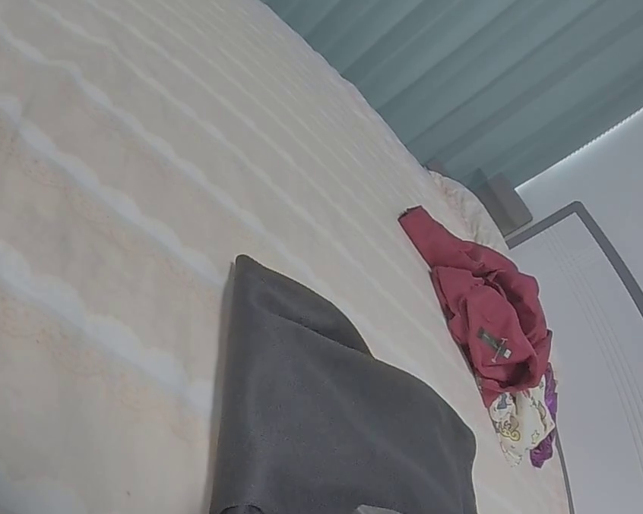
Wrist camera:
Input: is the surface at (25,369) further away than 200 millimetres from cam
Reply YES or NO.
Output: NO.
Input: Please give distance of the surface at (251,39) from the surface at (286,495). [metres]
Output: 0.722 metres.
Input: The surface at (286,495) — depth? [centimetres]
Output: 15.3 centimetres.
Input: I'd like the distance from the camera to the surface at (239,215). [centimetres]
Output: 29.0 centimetres.
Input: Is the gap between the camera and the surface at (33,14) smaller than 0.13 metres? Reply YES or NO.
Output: NO.
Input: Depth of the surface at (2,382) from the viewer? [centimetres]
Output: 9.8 centimetres.
